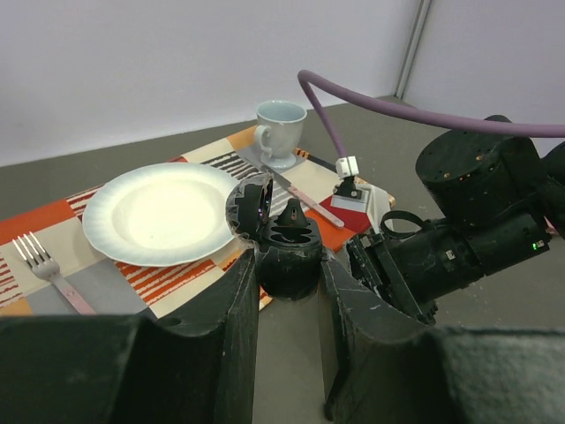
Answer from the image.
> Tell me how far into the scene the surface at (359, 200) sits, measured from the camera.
0.326 m
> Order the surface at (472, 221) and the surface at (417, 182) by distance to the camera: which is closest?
The surface at (472, 221)
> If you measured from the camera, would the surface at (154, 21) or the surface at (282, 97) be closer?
The surface at (154, 21)
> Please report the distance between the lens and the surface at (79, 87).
0.573 m
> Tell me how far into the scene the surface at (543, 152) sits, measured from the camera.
0.730 m
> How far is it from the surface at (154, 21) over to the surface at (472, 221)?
0.589 m
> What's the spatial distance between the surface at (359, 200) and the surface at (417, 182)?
0.343 m
